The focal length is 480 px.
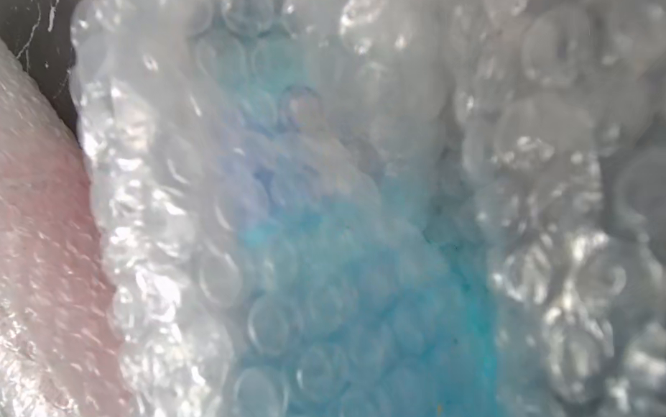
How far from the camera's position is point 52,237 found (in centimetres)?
16.4

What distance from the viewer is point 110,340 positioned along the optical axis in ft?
0.464

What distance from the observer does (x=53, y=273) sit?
15.4 cm

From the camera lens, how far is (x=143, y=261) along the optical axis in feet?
0.325

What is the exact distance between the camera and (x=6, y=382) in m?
0.149

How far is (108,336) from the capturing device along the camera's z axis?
14.2 centimetres
